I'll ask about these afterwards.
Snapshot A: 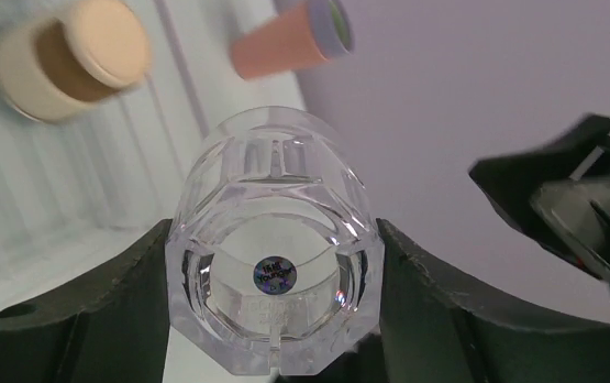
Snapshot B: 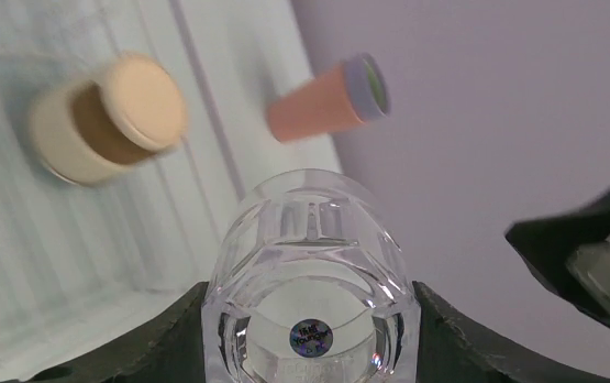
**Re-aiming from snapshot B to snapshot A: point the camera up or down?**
Down.

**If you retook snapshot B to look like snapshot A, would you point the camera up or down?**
Down.

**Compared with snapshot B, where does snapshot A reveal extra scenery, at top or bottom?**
Bottom.

